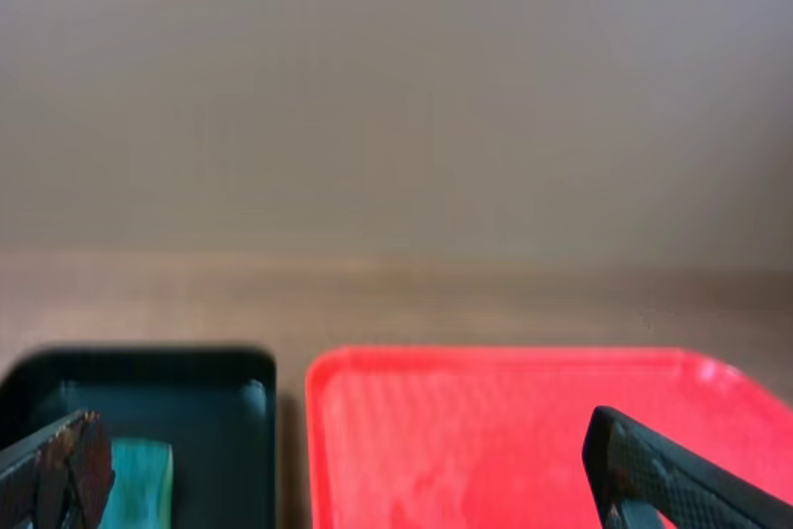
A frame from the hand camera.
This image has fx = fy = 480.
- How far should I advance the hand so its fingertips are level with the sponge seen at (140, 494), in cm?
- About 10.9 cm
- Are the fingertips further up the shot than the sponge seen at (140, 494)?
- Yes
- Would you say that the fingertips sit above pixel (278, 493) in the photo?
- Yes
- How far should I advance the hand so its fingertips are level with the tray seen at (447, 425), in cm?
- About 20.8 cm
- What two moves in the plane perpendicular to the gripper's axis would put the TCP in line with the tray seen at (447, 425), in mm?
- 76 mm right and 202 mm down
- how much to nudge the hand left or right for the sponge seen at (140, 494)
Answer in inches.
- 4.6 in left
